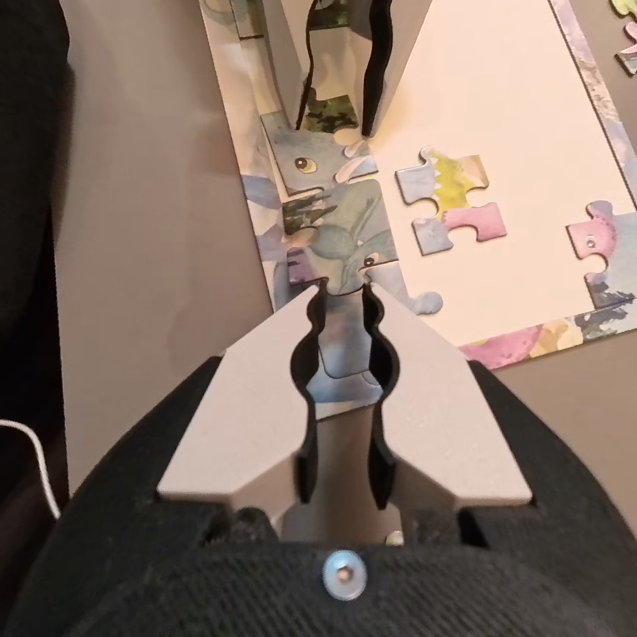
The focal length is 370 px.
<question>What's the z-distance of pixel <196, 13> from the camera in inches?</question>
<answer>7.8 inches.</answer>
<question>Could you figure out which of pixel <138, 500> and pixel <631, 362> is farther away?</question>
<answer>Pixel <631, 362>.</answer>
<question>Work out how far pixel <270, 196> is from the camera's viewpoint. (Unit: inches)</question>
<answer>7.1 inches.</answer>
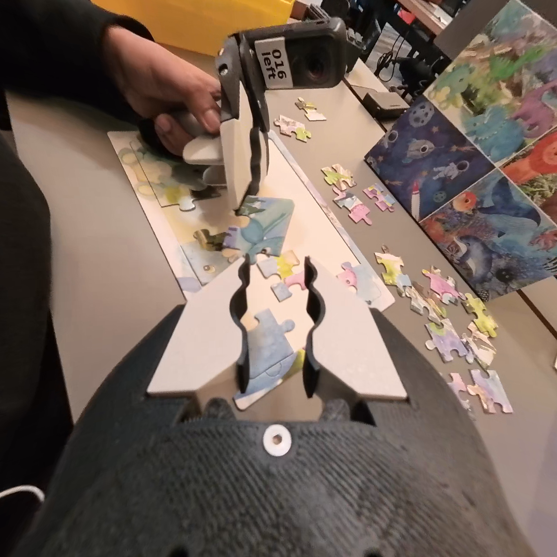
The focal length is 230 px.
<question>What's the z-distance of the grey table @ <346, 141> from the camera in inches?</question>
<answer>16.7 inches.</answer>
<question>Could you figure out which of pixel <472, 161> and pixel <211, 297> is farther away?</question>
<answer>Pixel <472, 161>.</answer>
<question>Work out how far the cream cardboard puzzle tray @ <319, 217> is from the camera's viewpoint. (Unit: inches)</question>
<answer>12.0 inches.</answer>
